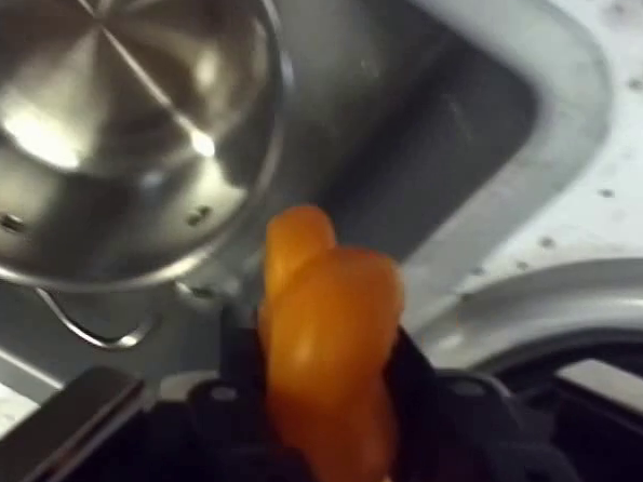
### Which is more close to camera, the silver pot located at (104,203) or the point at (82,465)?
the point at (82,465)

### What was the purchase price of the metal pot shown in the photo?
The purchase price of the pot cannot be determined from the photo.

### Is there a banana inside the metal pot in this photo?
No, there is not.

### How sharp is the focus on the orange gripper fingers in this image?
The orange gripper fingers appear blurred and out of focus.

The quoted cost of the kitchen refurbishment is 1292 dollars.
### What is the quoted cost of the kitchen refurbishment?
1292 dollars.

